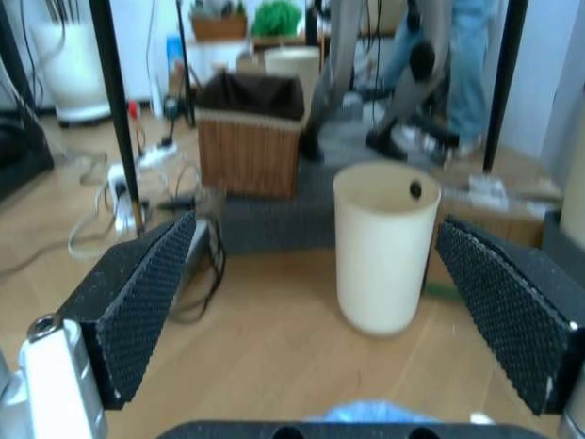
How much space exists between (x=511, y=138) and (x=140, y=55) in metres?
2.515

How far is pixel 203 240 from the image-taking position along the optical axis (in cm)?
94.8

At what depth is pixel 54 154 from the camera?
1.736 m

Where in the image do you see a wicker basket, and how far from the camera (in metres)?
(249,134), 0.890 metres

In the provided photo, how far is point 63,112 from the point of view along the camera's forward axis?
2.102 m

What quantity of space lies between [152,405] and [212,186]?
495 millimetres

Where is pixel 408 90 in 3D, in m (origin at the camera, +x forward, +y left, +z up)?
(1.049, -0.400, 0.333)

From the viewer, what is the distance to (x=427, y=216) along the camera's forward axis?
59.0cm

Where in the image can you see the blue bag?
(370, 411)

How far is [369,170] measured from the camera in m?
0.750

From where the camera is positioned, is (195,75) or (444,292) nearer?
(444,292)

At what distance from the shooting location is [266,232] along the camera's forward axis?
95.2 cm

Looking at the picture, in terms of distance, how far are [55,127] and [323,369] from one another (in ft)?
8.088

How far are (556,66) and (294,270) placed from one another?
4.274 ft

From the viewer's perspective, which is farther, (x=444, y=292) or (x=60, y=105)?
(x=60, y=105)

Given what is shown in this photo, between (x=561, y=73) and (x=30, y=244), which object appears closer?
(x=30, y=244)

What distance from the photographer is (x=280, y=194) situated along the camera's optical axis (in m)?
0.953

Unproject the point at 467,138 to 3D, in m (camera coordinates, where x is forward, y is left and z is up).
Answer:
(1.343, -0.776, 0.271)

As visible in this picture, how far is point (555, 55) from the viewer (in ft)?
4.156
